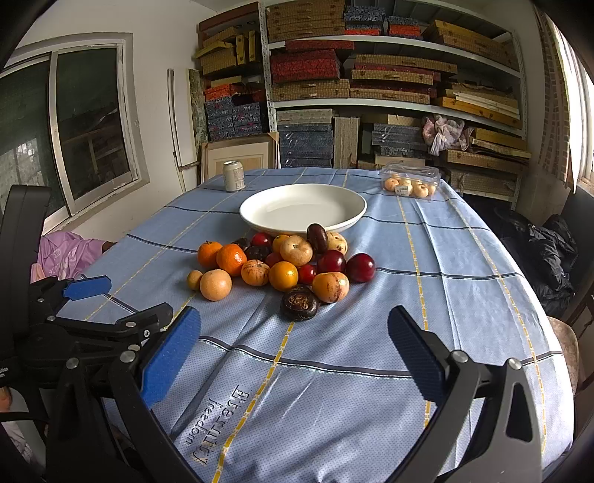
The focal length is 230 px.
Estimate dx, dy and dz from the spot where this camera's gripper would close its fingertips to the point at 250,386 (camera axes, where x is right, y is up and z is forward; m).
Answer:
(-0.042, -0.097, 0.054)

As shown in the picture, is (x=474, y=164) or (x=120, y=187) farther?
(x=120, y=187)

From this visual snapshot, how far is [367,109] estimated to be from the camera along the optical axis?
52.33 inches

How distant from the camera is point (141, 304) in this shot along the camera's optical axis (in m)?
0.282

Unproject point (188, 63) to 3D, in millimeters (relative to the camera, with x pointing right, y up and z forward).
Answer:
(-860, 1484, 1281)

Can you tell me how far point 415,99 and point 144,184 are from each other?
1.859 m

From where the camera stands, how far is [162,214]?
0.552 metres

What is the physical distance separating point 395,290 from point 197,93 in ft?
6.535

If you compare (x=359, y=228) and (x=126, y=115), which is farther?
(x=126, y=115)

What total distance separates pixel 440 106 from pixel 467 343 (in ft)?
4.868

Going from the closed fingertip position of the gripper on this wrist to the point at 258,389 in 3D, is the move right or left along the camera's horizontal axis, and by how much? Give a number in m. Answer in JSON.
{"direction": "left", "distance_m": 0.034}

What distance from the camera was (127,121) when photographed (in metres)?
1.071

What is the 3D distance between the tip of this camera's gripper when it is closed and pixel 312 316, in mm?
128

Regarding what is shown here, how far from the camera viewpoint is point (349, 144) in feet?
4.699

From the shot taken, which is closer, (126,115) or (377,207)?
(377,207)

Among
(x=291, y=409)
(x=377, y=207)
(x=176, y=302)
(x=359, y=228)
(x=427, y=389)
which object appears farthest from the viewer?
(x=377, y=207)

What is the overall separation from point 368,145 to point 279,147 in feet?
2.126

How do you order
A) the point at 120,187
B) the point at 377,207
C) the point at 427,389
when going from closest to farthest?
1. the point at 427,389
2. the point at 377,207
3. the point at 120,187

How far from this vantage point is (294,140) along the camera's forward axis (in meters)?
1.510

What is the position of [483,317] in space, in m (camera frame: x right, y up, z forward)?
(0.248, -0.095, 0.210)

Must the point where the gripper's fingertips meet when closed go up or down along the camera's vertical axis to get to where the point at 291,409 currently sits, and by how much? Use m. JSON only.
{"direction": "down", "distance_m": 0.107}

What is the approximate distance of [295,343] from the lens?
0.229m

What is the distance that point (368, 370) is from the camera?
190 millimetres

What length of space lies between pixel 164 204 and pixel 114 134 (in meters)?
0.663

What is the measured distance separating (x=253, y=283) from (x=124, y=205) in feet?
4.395

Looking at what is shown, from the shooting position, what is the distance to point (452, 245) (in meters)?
0.350

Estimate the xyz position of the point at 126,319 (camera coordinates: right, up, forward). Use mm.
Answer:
(-107, -48, 112)
